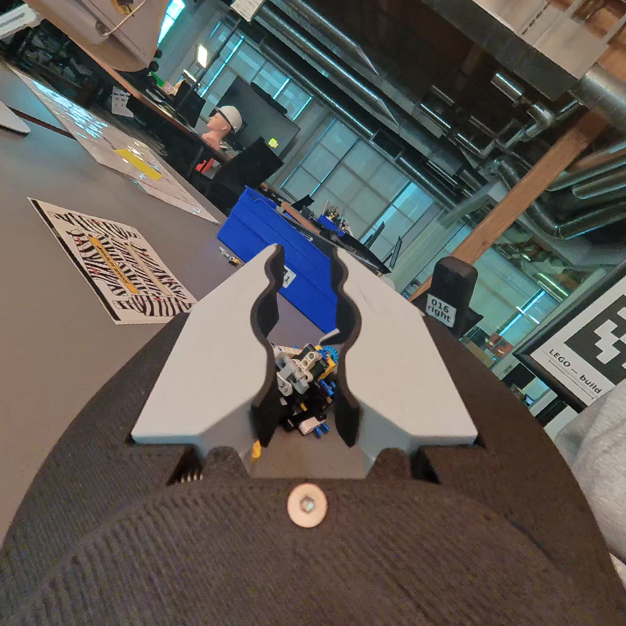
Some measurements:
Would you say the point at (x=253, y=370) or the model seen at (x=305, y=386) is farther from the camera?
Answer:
model seen at (x=305, y=386)
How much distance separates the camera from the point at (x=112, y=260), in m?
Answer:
0.277
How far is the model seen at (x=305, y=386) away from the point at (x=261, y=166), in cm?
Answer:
259.3
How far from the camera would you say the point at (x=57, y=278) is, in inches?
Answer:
8.5
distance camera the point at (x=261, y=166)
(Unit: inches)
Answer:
98.7
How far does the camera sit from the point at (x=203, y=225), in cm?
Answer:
56.5
